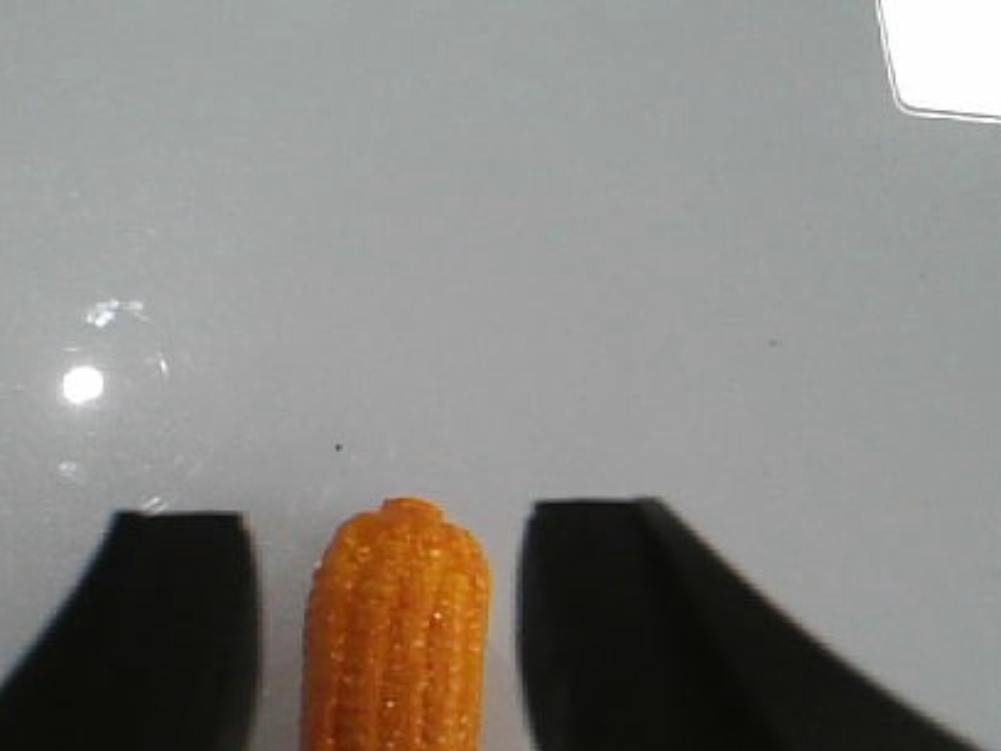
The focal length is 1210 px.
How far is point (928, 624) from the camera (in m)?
0.34
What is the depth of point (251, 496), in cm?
35.3
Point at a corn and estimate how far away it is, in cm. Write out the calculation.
Location: (401, 595)
Opposite edges: (305, 688), (479, 697)
Span in pixels = √((479 − 305)² + (697 − 688)²) = 174 px
True span ≈ 4.1 cm
Distance from the camera = focal length × true span / span in pixels = 1210 × 4.1 / 174 = 28.5 cm
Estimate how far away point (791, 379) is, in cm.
38.3
